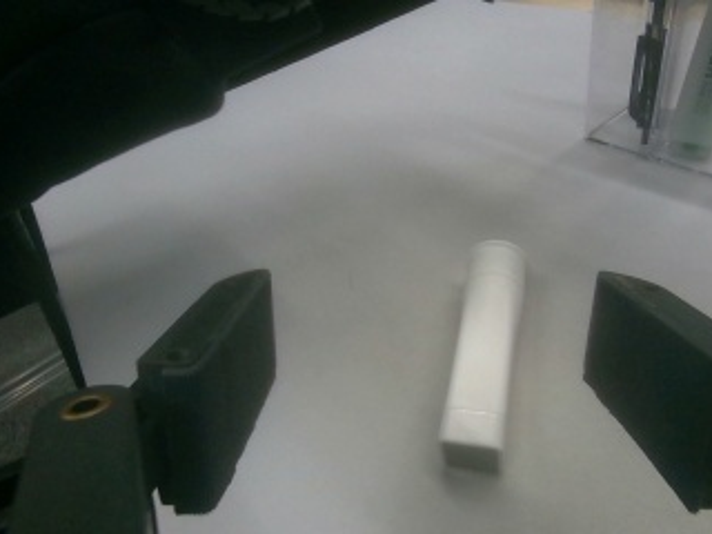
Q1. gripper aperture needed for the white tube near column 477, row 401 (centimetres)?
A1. Roughly 1.8 centimetres.

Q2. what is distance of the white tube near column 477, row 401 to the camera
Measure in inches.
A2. Roughly 6.0 inches.

